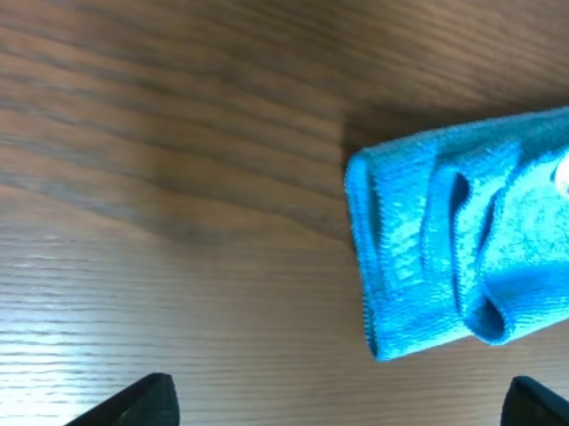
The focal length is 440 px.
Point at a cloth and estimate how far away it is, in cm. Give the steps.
Pixel: (492, 201)
Edges: (486, 121), (517, 337)
Apparent size = √((517 - 486)² + (337 - 121)²) = 218 px
Real size ≈ 10.1 cm
Distance = focal length × real size / apparent size = 440 × 10.1 / 218 = 20.4 cm
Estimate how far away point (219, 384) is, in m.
0.20
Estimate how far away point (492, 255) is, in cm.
20.3
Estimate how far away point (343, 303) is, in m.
0.22
